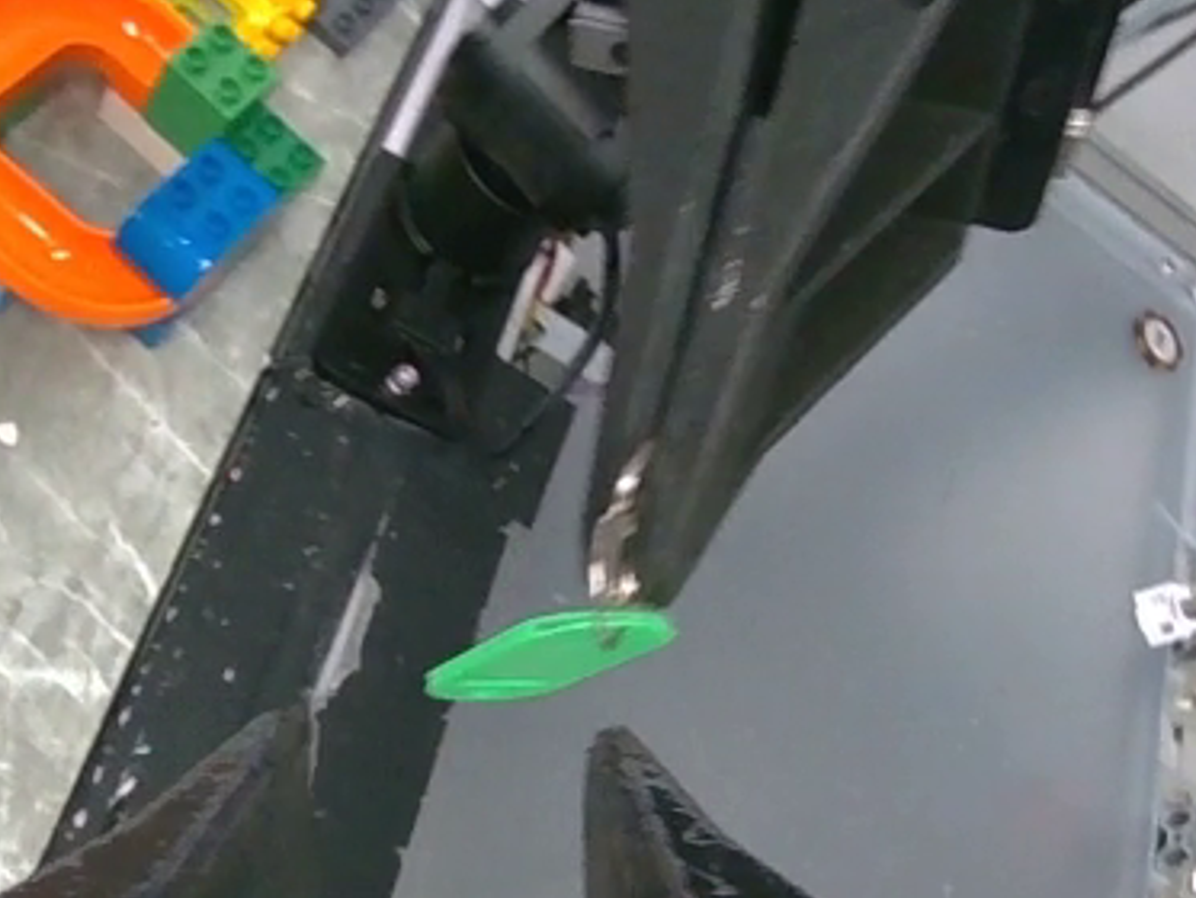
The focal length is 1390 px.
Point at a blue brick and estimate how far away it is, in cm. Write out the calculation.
Location: (200, 213)
Opposite edges: (141, 273), (248, 166)
Size in the image = √((248 - 141)² + (273 - 166)²) = 151 px
Physical size ≈ 5.5 cm
Distance = focal length × physical size / size in the image = 1390 × 5.5 / 151 = 50.6 cm
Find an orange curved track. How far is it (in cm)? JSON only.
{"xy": [49, 20], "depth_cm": 50.9}
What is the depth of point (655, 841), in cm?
10.6
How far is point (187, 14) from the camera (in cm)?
55.1
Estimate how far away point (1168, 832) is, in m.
0.715
